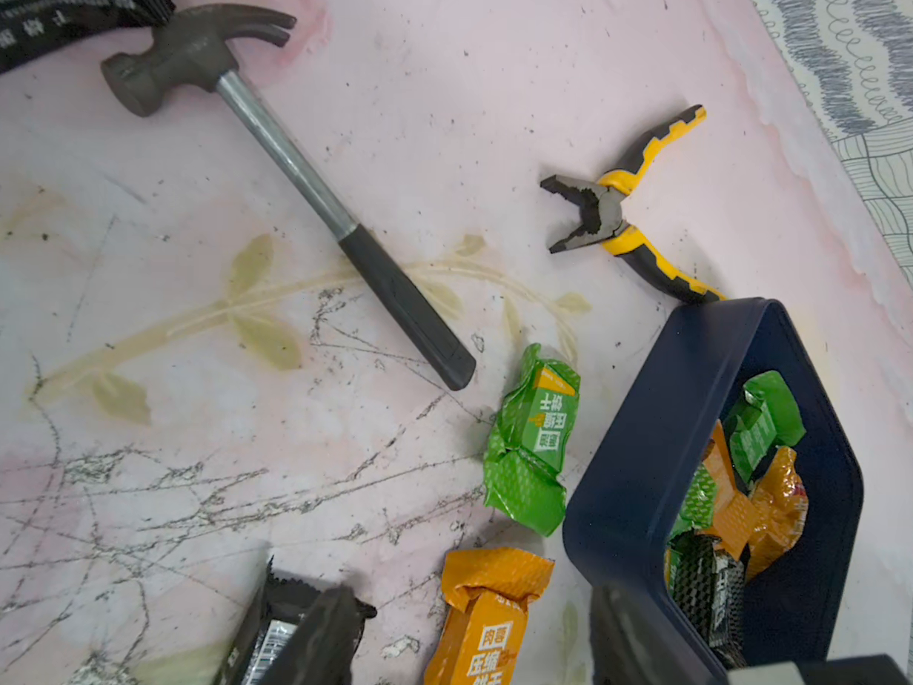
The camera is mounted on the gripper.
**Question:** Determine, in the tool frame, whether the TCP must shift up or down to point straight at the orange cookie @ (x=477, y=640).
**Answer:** down

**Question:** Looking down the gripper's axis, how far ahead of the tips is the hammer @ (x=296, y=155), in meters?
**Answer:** 0.133

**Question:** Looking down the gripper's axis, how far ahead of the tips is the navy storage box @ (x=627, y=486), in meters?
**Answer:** 0.133

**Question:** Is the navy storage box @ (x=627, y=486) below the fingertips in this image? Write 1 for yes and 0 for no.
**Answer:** 0

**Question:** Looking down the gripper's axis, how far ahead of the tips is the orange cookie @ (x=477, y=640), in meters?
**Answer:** 0.071

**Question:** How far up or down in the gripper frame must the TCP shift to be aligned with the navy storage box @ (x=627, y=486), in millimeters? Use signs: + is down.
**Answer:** 94

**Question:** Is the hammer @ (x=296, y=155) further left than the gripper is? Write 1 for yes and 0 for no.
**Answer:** 1

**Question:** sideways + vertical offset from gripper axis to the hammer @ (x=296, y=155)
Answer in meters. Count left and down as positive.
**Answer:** (0.066, -0.059)

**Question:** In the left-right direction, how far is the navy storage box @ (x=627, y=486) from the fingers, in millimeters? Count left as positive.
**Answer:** -79

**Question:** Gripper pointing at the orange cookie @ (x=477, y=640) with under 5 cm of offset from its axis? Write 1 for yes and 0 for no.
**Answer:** 0

